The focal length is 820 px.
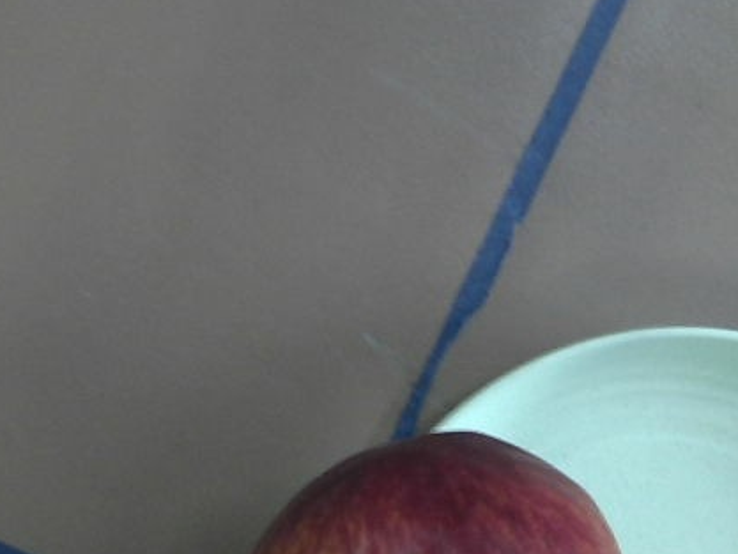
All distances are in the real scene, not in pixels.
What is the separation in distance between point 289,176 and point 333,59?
0.04 m

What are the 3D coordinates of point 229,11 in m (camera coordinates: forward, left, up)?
(0.288, 0.050, 0.095)

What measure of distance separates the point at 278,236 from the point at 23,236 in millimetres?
88

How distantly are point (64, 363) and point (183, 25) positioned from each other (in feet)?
0.41

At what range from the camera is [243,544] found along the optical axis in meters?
0.28

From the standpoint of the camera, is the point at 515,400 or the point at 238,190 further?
the point at 238,190

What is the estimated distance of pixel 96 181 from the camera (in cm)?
28.5

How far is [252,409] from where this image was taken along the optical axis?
0.933ft

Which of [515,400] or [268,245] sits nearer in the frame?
[515,400]

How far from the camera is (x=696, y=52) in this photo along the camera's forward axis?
294 millimetres

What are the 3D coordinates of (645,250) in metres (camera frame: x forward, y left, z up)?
(0.291, -0.098, 0.010)

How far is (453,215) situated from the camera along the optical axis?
0.29m

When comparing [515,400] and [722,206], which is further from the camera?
[722,206]

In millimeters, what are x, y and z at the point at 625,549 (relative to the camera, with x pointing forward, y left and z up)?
(283, -88, -93)

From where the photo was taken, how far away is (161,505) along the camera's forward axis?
11.11 inches

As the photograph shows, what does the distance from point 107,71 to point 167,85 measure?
2.2 cm

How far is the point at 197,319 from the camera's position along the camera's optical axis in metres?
0.28

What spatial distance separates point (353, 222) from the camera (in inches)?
11.32

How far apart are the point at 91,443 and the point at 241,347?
6.0 centimetres

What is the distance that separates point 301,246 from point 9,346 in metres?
0.10

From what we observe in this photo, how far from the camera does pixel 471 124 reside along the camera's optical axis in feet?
0.95
